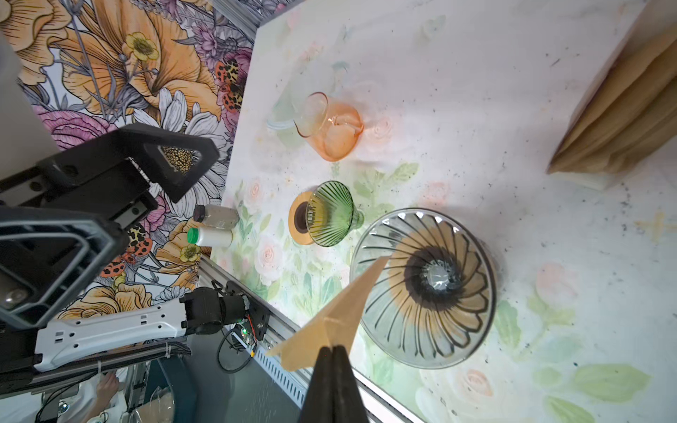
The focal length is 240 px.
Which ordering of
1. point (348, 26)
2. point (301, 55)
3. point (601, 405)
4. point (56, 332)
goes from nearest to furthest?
point (601, 405), point (56, 332), point (348, 26), point (301, 55)

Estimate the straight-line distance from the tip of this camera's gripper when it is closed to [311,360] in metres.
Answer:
0.027

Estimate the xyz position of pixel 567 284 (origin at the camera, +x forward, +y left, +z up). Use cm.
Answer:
(24.8, -24.8, -6.0)

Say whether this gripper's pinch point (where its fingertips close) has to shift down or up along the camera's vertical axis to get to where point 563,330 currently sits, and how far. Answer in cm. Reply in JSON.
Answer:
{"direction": "down", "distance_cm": 5.4}

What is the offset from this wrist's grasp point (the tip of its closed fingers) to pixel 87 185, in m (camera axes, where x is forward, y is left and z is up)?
(0.073, 0.173, 0.076)

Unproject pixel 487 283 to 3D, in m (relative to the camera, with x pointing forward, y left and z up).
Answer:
(0.149, -0.098, -0.035)

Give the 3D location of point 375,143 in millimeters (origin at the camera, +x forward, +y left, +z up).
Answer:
(419, -77, 133)

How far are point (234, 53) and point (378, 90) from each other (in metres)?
0.608

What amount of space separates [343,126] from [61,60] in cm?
64.5

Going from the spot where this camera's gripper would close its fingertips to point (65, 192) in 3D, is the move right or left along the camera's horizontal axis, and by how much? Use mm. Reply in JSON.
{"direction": "left", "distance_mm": 178}

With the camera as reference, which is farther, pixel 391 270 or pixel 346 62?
pixel 346 62

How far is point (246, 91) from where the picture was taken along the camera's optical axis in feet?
2.454

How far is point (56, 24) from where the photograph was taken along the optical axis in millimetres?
504

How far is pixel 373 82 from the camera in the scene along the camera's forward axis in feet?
1.435

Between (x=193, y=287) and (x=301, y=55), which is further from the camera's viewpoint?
(x=193, y=287)

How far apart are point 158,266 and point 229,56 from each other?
66.2 cm

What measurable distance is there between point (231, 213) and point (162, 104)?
1.113ft

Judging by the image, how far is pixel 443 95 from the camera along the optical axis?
353mm

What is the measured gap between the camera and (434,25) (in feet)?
1.232

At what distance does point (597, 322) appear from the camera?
23.2cm

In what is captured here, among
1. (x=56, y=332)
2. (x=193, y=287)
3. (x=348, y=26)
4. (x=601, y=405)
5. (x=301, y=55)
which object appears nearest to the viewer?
(x=601, y=405)

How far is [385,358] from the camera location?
0.364 metres

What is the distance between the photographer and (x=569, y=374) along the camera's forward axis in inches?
9.45

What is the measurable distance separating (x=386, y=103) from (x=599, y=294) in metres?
0.362

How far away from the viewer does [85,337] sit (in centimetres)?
38.9

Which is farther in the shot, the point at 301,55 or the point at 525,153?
the point at 301,55

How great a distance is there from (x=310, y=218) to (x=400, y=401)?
0.288 meters
